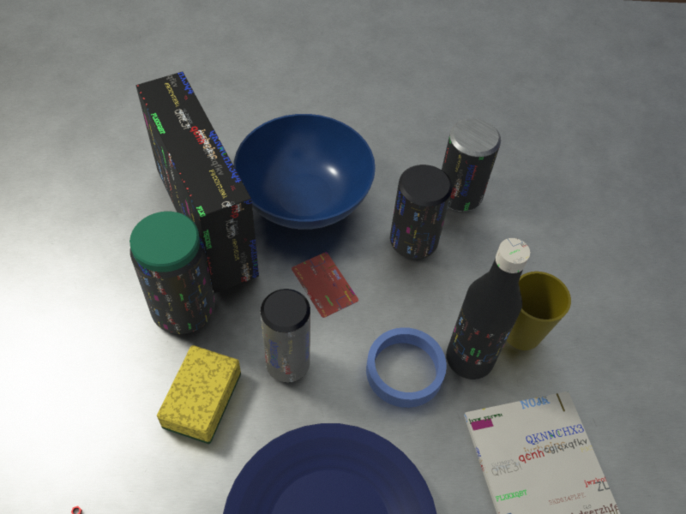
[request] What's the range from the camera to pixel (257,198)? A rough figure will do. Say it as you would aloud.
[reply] One thousand five millimetres.
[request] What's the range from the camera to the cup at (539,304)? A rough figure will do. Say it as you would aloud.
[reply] Nine hundred seven millimetres.
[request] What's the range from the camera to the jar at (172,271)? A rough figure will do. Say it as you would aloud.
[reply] Seven hundred ninety-five millimetres.
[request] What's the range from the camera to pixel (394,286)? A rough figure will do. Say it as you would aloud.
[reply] Nine hundred fifty-eight millimetres.
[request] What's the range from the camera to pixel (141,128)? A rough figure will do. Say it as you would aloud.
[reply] One thousand ninety-three millimetres.
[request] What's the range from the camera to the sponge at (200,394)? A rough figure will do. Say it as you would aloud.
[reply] Eight hundred twenty-six millimetres.
